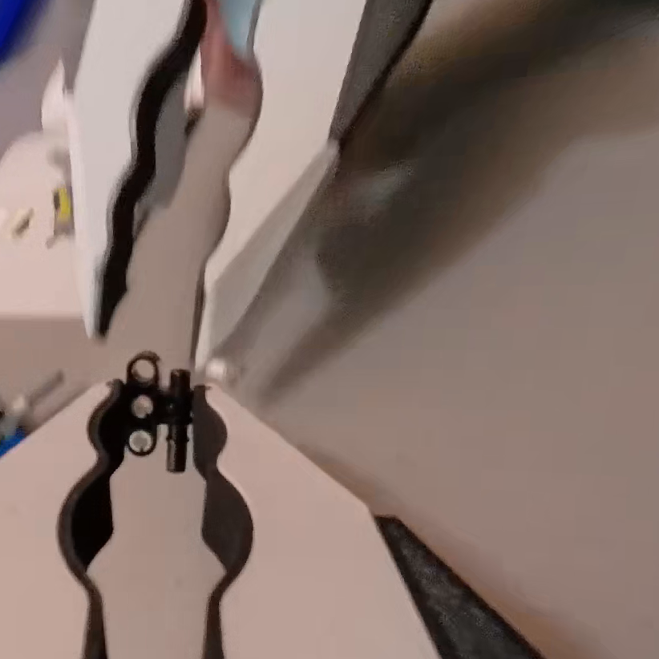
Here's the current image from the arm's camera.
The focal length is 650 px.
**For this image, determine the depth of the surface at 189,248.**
Its depth is about 267mm.

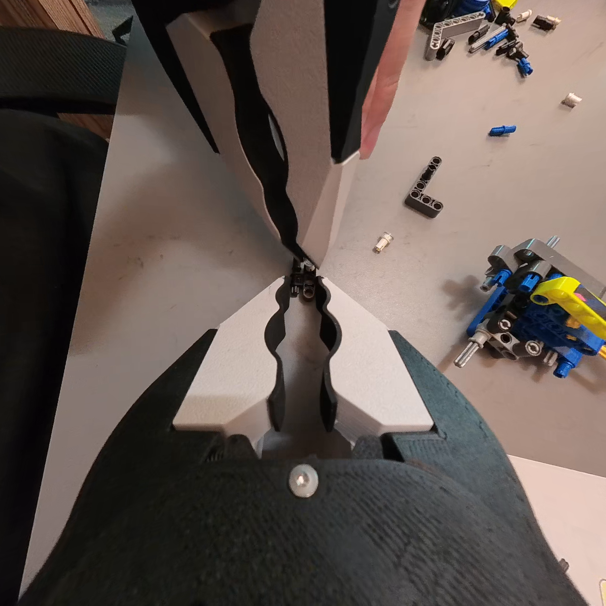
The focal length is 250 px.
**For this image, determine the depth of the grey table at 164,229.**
Its depth is about 165mm.

